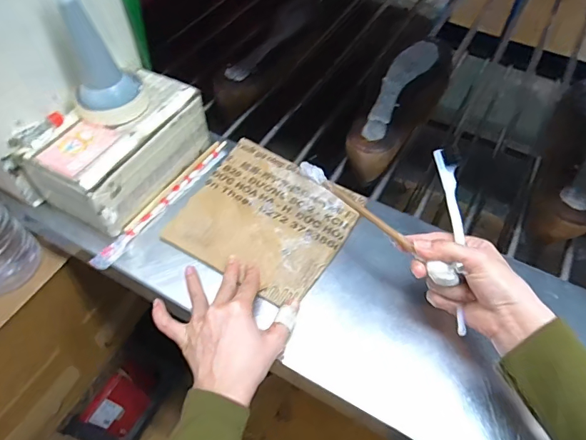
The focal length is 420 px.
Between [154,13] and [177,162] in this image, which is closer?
[177,162]

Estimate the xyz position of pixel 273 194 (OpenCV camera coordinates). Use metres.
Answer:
(-0.025, -0.032, 0.533)

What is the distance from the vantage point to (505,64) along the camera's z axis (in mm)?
1215

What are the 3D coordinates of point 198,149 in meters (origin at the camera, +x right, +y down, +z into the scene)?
(-0.131, -0.097, 0.583)

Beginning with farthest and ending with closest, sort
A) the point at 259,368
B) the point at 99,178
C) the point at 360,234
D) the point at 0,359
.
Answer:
the point at 0,359, the point at 360,234, the point at 99,178, the point at 259,368

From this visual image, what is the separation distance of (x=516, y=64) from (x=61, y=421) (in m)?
1.376

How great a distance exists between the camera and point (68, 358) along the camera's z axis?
27.20 inches

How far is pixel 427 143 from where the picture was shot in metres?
1.407

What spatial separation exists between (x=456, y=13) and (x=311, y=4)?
2.149 ft

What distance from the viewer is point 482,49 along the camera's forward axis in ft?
4.039

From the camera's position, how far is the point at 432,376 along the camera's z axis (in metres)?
0.607

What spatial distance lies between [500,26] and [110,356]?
1.268m

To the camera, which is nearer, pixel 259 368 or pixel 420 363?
pixel 259 368

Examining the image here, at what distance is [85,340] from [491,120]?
122.8 centimetres

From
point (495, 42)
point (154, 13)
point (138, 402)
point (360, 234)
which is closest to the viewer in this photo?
point (360, 234)

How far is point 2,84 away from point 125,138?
0.433 feet

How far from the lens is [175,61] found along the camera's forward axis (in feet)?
3.145

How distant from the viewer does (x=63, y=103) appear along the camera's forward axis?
512 millimetres

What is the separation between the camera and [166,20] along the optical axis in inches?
36.06

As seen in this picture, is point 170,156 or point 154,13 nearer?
point 170,156

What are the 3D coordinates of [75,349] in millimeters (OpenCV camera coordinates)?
(-357, 213, 696)

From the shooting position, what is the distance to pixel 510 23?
1.156 meters

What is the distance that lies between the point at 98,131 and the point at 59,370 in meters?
0.421
